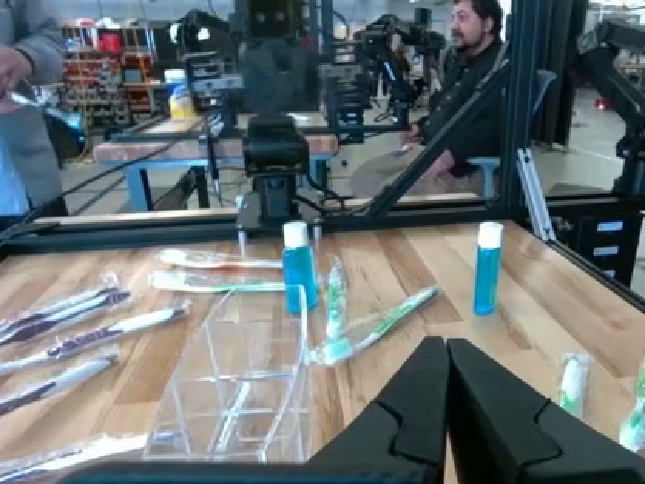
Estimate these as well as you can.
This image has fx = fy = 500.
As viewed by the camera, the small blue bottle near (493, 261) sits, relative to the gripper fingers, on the right.
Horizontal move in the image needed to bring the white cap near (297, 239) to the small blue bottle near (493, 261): right.
